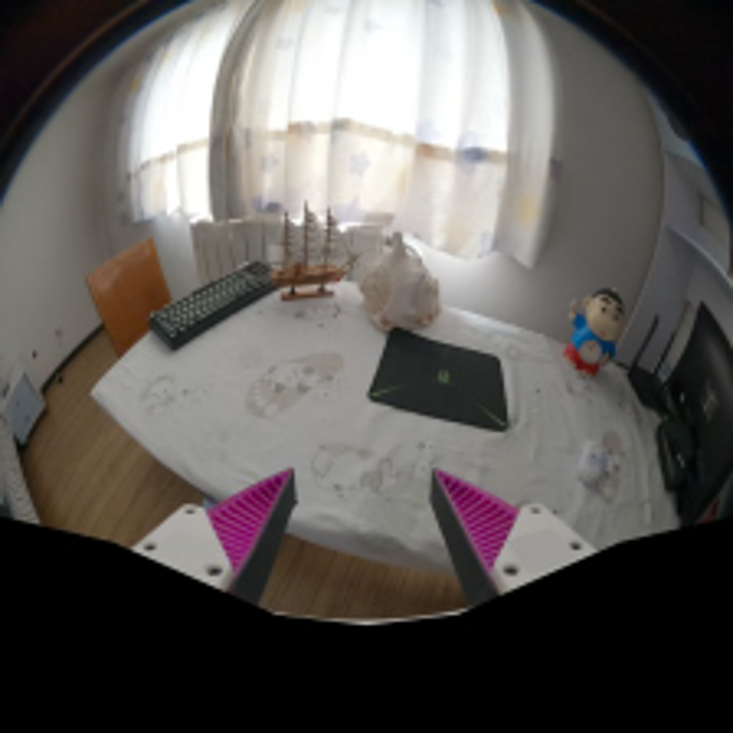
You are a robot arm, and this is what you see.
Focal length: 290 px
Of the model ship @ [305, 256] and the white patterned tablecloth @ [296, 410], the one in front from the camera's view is the white patterned tablecloth.
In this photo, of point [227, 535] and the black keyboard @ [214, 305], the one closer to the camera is point [227, 535].
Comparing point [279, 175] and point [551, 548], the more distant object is point [279, 175].
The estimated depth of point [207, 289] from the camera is 60.7cm.
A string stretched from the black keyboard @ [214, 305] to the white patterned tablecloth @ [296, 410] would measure 33.7cm.
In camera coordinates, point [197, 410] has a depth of 40.9cm.
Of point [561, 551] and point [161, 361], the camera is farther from point [161, 361].
